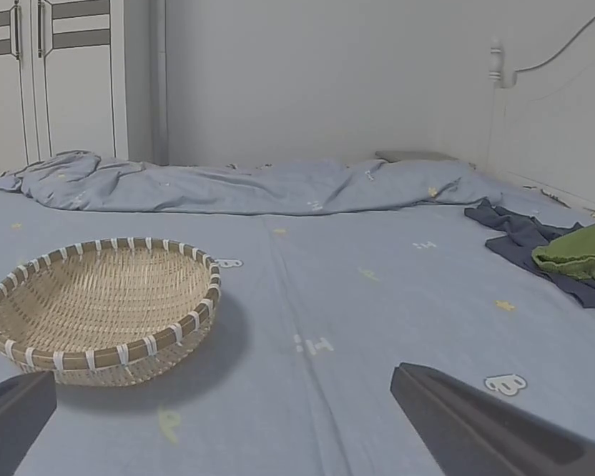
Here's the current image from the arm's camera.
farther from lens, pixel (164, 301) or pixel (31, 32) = Pixel (31, 32)
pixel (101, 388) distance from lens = 33.2 cm
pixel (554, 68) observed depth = 111.8 cm
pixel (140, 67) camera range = 141.6 cm
